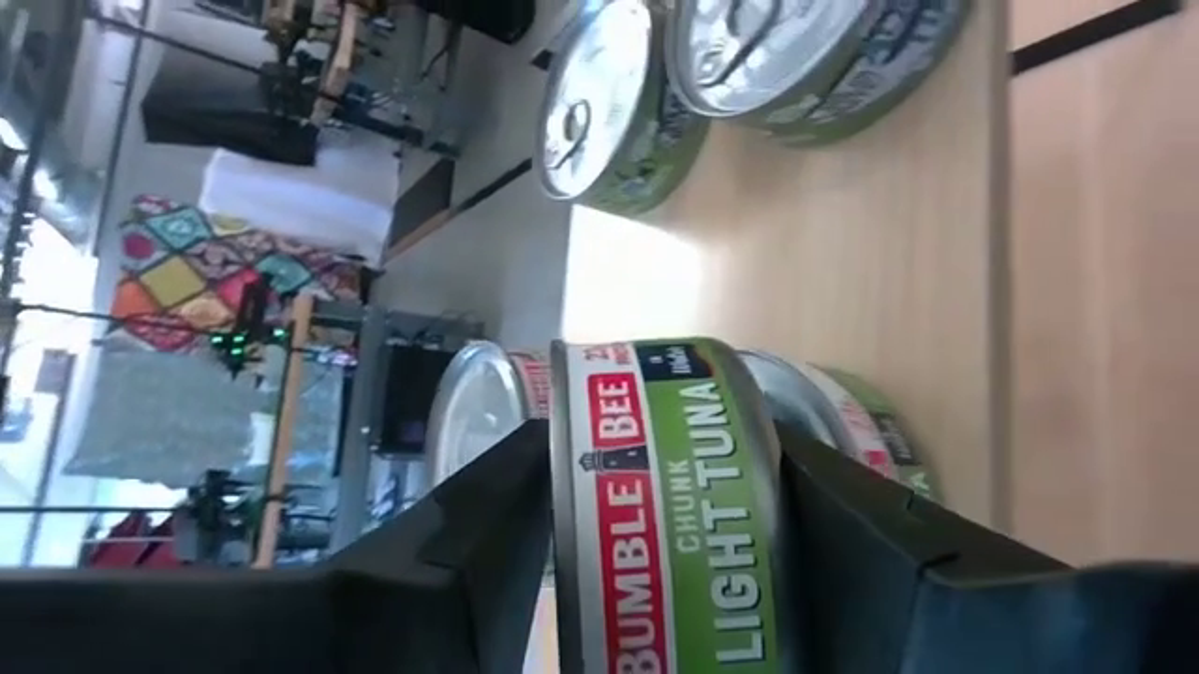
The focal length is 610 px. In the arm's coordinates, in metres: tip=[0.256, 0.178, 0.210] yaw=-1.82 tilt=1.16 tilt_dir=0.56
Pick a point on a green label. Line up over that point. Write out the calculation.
Green label: at (667, 506)
Going straight down, the gripper lands at: (1157, 497)
Gap right in the image ≈ 0.025 m, after correcting for the viewing angle (in raw pixels, the point is left of the landing spot)
Gap up in the image ≈ -0.012 m
Image right, in the arm's axes = (cos(yaw), sin(yaw)) = (cos(-1.82), sin(-1.82)) = (-0.247, -0.969)
Image up, in the arm's axes = (-sin(yaw), cos(yaw)) = (0.969, -0.247)
Move = gap right · image right + gap up · image up = 0.025 · (-0.247, -0.969) + (-0.012) · (0.969, -0.247) = (-0.018, -0.021) m
New position = tip + move = (0.256, 0.178) + (-0.018, -0.021) = (0.238, 0.157) m
Distance to move = √((-0.018)² + (-0.021)²) = 0.028 m
Lined up to begin with (within 0.02 m)? 0.028 ≥ 0.02, so no
